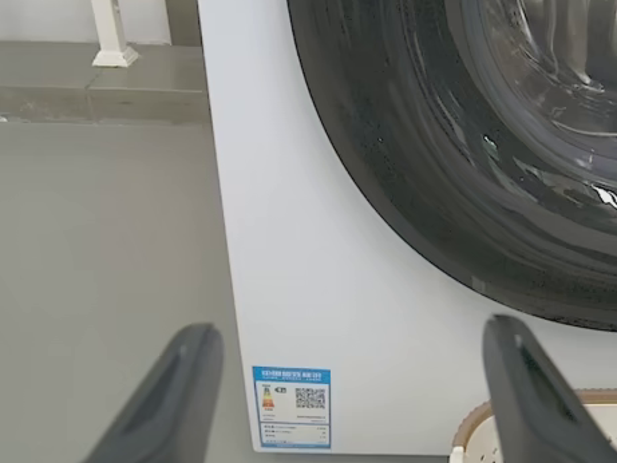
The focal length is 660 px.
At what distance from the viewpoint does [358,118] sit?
0.385m

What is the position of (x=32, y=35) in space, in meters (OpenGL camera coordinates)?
(-0.525, 0.375, -1.308)

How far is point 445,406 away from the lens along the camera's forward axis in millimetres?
553

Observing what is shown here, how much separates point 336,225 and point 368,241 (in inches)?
1.00

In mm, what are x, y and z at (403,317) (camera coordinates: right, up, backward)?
(72, -66, -497)

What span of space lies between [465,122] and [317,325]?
19.7cm

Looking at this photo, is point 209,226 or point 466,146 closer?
point 466,146

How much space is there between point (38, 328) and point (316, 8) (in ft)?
1.868

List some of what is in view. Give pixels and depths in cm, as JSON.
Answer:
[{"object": "door", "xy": [374, 91], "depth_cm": 37.8}]

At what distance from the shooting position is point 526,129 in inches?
16.41

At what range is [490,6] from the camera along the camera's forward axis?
0.389 metres

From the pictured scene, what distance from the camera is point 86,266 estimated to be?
86.4cm

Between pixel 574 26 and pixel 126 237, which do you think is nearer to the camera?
pixel 574 26

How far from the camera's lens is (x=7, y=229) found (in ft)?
3.065

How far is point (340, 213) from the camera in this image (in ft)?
1.466

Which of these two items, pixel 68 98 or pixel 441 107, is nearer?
pixel 441 107

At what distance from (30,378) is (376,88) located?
0.520 metres

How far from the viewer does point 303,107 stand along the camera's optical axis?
40.7 centimetres
